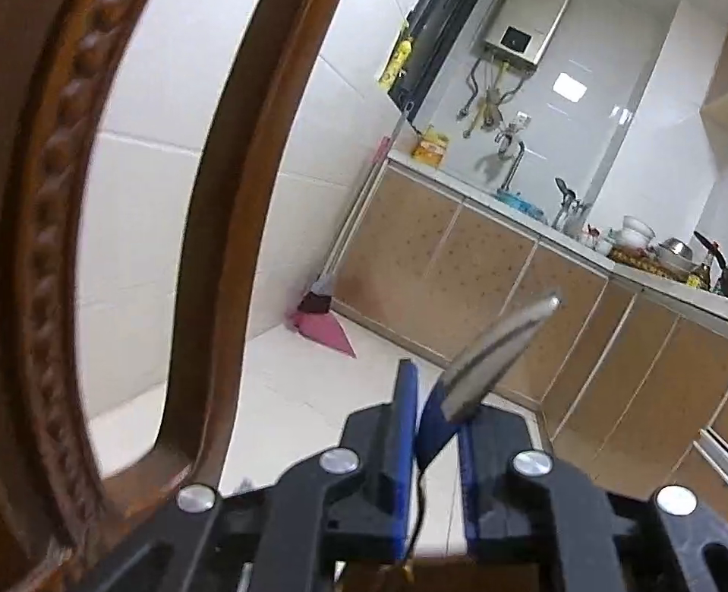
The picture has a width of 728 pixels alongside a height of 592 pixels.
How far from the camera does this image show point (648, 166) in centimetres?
189.4

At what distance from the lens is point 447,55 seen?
2.347 m

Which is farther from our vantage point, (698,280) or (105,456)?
(698,280)

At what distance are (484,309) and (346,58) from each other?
129.0 cm

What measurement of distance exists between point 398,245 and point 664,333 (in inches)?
48.54

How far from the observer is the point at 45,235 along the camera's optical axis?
0.109 m

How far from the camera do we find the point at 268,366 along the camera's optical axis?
1.443 metres

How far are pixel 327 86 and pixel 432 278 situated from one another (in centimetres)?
113.7

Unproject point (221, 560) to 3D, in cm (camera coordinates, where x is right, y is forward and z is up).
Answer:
(-2.6, 6.9, -4.6)

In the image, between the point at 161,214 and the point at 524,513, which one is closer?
the point at 524,513

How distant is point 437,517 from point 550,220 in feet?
5.201

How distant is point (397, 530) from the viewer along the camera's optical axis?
0.070 metres

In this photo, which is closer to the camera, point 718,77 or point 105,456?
point 105,456

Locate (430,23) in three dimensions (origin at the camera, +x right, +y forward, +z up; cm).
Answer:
(28.0, 190.2, 126.7)

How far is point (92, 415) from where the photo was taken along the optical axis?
2.818 ft

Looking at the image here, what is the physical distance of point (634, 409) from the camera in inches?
44.50

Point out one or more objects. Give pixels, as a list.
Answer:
- metal spoon (496,347)

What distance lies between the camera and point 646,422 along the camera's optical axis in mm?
1028
